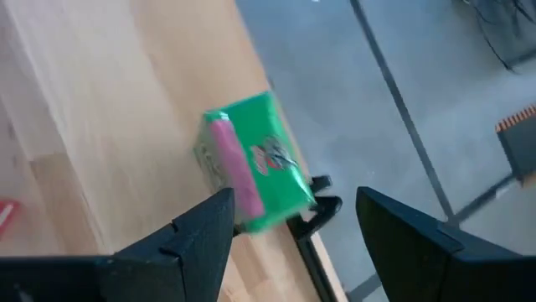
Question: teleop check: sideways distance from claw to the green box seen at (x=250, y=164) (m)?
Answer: 0.023 m to the left, more or less.

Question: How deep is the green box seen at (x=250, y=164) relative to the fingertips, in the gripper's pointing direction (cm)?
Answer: Estimated 3.7 cm.

